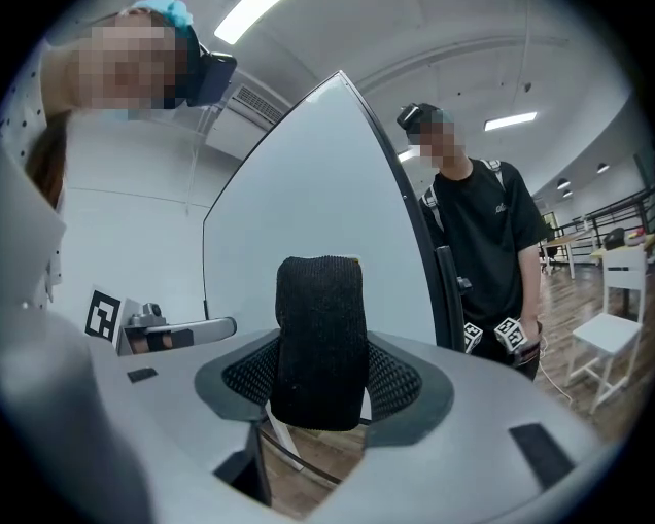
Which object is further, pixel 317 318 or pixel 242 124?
pixel 242 124

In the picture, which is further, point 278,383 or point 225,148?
point 225,148

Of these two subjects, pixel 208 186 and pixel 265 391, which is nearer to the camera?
pixel 265 391

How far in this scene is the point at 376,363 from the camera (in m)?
0.081

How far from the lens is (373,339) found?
90mm

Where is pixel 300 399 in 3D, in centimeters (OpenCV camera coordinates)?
(-1.8, 9.2, 8.3)

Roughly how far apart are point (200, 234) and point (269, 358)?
1.751 meters

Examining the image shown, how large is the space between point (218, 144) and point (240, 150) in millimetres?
260

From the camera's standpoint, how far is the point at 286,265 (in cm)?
10.4

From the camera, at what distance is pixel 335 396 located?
88 mm

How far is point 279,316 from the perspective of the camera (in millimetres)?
97

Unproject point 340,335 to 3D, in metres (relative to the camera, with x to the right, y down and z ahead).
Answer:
(0.008, 0.045, 0.089)

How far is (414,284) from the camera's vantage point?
0.207m

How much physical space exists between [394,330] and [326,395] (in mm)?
166

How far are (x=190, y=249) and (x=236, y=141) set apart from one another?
1252 mm

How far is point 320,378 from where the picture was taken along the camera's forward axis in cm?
8.7

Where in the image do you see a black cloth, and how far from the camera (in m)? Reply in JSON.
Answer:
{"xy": [319, 318], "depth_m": 0.093}

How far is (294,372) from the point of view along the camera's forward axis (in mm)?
86

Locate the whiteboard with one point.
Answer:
(306, 184)
